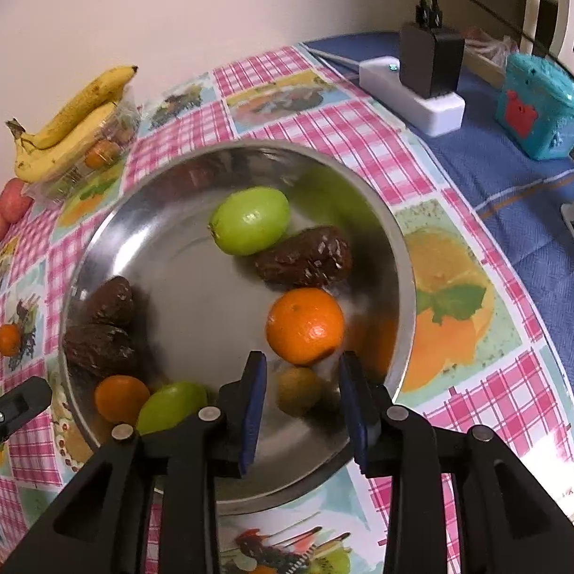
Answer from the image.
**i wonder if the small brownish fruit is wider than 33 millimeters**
no

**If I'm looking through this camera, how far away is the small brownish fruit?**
129 millimeters

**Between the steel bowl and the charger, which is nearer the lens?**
the steel bowl

